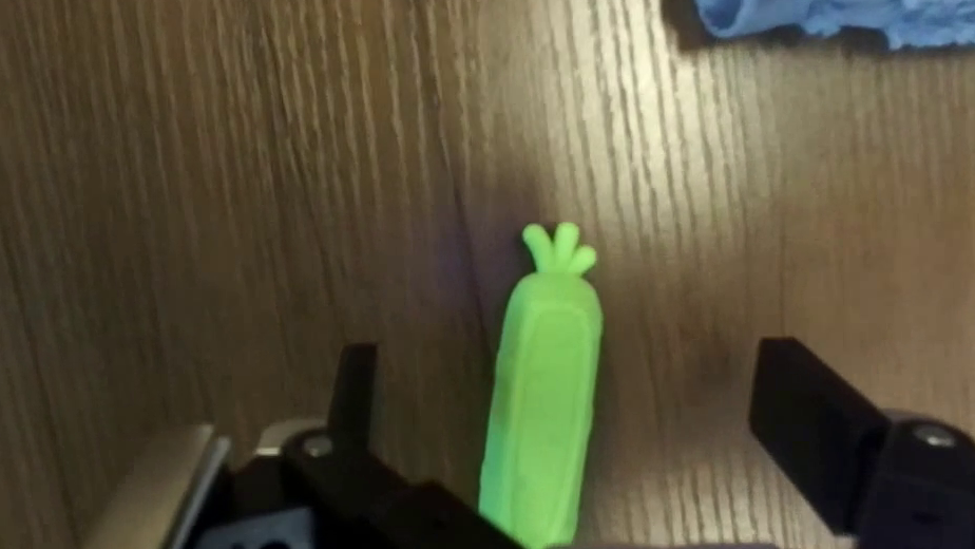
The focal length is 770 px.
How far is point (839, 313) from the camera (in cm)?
18.2
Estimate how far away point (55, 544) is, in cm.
18.8
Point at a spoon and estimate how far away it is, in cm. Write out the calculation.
Pixel: (545, 397)
Edge pixels: (494, 380), (594, 394)
Apparent size = √((594 - 494)² + (394 - 380)²) = 101 px
True size ≈ 2.2 cm
Depth = focal length · true size / apparent size = 770 · 2.2 / 101 = 16.8 cm
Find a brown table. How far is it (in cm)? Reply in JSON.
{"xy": [78, 164], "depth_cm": 17.9}
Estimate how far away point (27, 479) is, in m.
0.186
